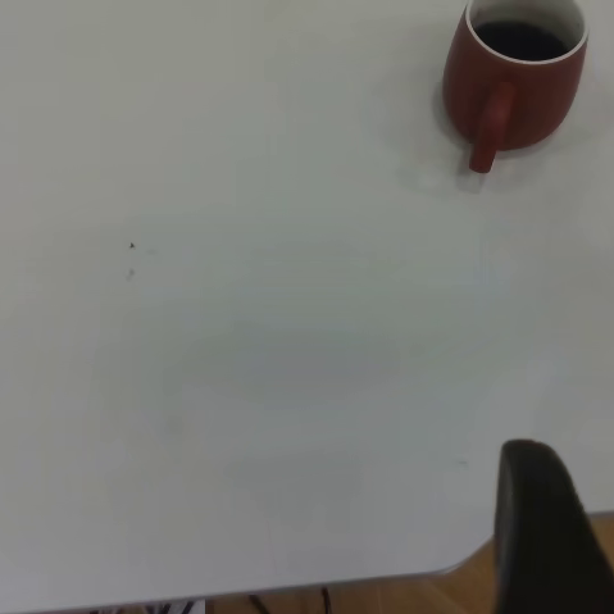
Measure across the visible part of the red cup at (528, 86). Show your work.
Actual size ~ 9.3 cm
Opposite edges: (442, 86), (577, 86)
Size in the image = 577 - 442 = 135 px
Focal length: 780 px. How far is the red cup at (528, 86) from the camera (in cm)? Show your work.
Depth = focal length * actual size / size in the image = 780 * 9.3 / 135 = 53.7 cm
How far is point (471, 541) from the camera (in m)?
0.46
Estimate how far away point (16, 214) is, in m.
0.55
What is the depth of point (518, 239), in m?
0.55
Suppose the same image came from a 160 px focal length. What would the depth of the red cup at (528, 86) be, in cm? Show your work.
Depth = focal length * actual size / size in the image = 160 * 9.3 / 135 = 11.0 cm
